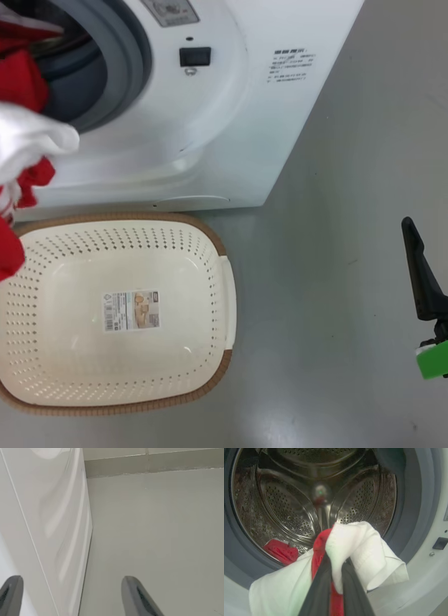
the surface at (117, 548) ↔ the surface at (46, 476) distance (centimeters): 41.9
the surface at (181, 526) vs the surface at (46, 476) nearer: surface at (46, 476)
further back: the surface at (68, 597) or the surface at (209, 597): surface at (209, 597)
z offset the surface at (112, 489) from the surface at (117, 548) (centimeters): 26.7
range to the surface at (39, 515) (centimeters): 30.1
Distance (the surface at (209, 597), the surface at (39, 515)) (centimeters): 44.6
